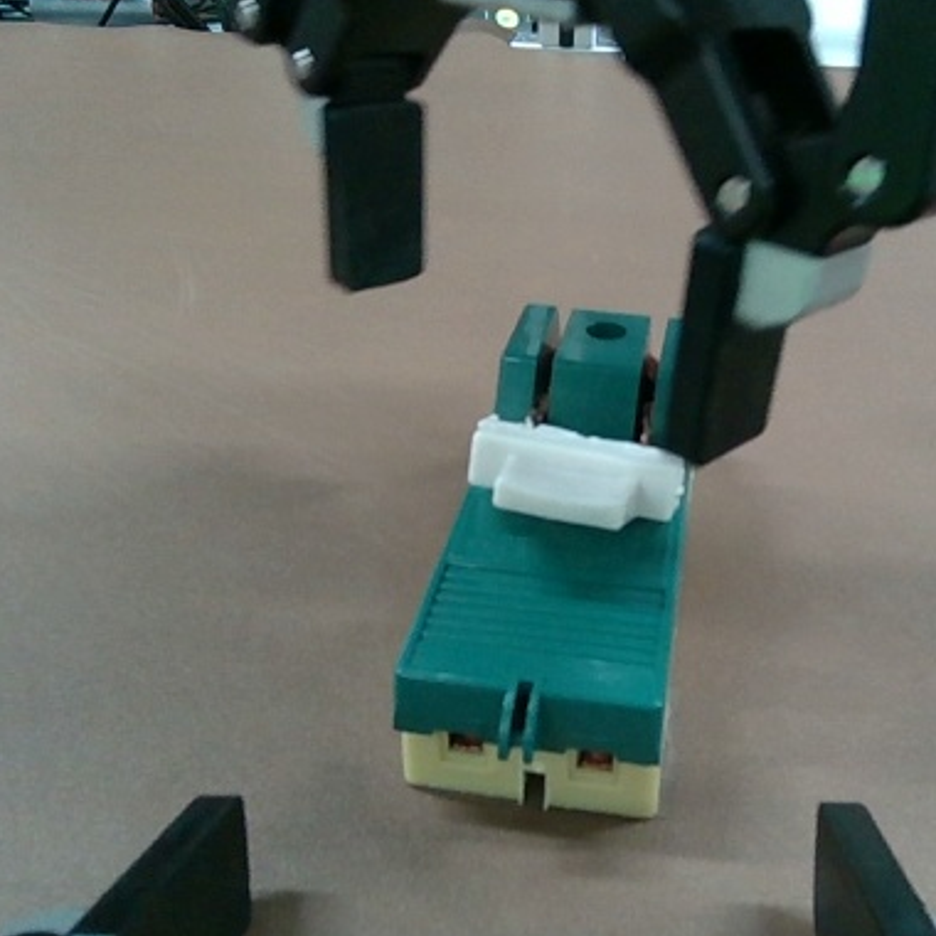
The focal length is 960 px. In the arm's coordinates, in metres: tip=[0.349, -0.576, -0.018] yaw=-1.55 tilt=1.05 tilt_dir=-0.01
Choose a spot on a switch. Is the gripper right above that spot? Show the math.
Switch: at (543, 636)
Going straight down, the gripper lands at: (534, 856)
Gap right in the image ≈ 0.000 m
Gap up in the image ≈ 0.016 m
Image right, in the arm's axes = (cos(yaw), sin(yaw)) = (cos(-1.55), sin(-1.55)) = (0.021, -1.000)
Image up, in the arm's axes = (-sin(yaw), cos(yaw)) = (1.000, 0.021)
Move = gap right × image right + gap up × image up = 0.000 × (0.021, -1.000) + 0.016 × (1.000, 0.021) = (0.016, 0.000) m
Target = tip + move = (0.349, -0.576) + (0.016, 0.000) = (0.365, -0.576) m
Distance to move = √(0.016² + 0.000²) = 0.016 m
Lined up (within 0.02 m)? 0.016 < 0.02, so yes
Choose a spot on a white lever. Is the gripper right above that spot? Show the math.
White lever: at (587, 479)
Going straight down, the gripper lands at: (534, 856)
Gap right in the image ≈ 0.008 m
Gap up in the image ≈ 0.037 m
Image right, in the arm's axes = (cos(yaw), sin(yaw)) = (cos(-1.55), sin(-1.55)) = (0.021, -1.000)
Image up, in the arm's axes = (-sin(yaw), cos(yaw)) = (1.000, 0.021)
Move = gap right × image right + gap up × image up = 0.008 × (0.021, -1.000) + 0.037 × (1.000, 0.021) = (0.037, -0.007) m
Target = tip + move = (0.349, -0.576) + (0.037, -0.007) = (0.386, -0.583) m
Distance to move = √(0.037² + (-0.007)²) = 0.038 m
Lined up (within 0.02 m)? 0.038 ≥ 0.02, so no
